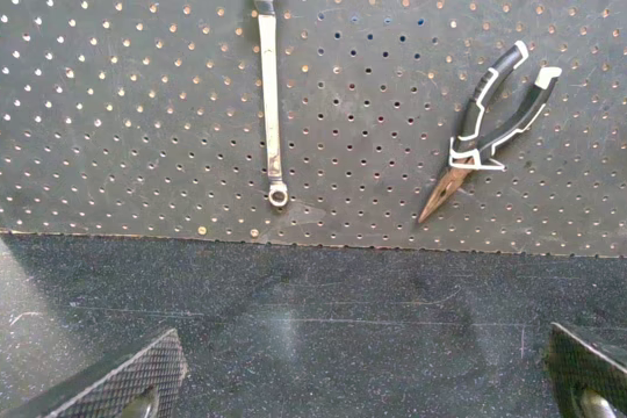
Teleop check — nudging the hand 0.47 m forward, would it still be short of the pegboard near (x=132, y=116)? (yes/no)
no
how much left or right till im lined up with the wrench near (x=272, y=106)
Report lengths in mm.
left: 85 mm
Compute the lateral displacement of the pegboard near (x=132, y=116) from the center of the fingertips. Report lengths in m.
left: 0.212 m
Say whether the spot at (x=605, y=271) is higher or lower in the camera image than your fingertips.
higher
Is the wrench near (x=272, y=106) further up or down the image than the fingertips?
up
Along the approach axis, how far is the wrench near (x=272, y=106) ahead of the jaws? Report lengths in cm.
roughly 24.1 cm
